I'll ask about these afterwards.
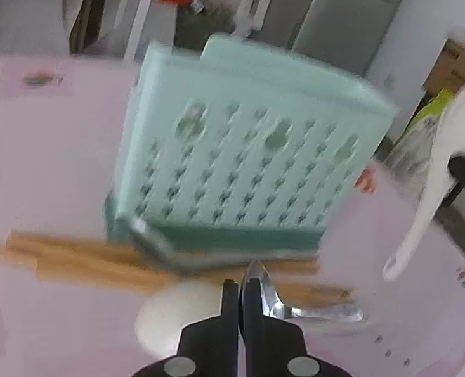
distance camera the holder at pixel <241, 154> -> Maybe 9.7 inches.
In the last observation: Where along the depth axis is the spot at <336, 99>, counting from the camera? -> 9.3 inches or so.
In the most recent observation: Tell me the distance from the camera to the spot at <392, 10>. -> It's about 79.8 inches away.
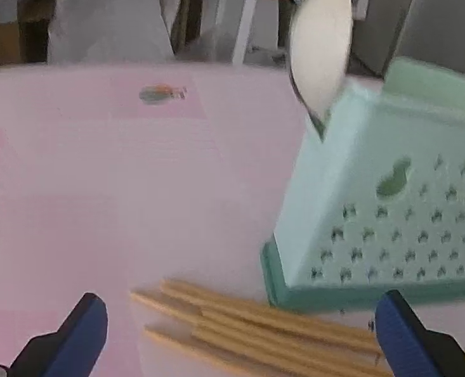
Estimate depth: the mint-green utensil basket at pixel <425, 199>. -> Depth: 6.9 inches.
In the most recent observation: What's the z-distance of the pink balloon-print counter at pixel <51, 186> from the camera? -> I'd say 10.4 inches.
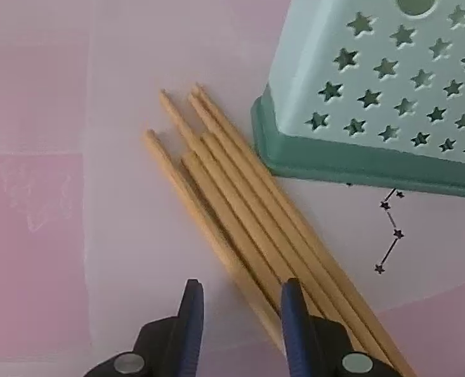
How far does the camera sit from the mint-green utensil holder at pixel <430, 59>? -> About 5.5 inches from the camera.
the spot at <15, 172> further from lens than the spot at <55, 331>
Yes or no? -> Yes
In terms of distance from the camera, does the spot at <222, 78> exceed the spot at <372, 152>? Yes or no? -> Yes
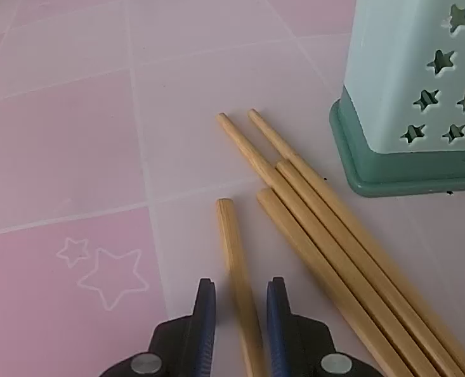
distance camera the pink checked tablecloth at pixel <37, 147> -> 6.9 inches.
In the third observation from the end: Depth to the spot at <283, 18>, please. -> That's 72.1 inches.
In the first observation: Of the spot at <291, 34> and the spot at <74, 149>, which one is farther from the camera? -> I'd go with the spot at <291, 34>.
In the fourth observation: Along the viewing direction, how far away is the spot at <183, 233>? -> 5.7 inches.
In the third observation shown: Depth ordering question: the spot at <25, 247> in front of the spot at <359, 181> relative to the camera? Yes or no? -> Yes
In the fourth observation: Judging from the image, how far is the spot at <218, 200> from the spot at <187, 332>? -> They're about 2.7 inches apart.
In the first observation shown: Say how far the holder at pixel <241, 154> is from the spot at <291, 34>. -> About 76.5 inches apart.
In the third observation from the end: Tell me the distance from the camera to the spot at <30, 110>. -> Looks like 13.2 inches.
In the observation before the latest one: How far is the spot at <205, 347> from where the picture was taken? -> Depth: 4.9 inches.
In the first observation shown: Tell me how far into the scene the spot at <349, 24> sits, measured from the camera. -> Roughly 78.5 inches from the viewpoint.
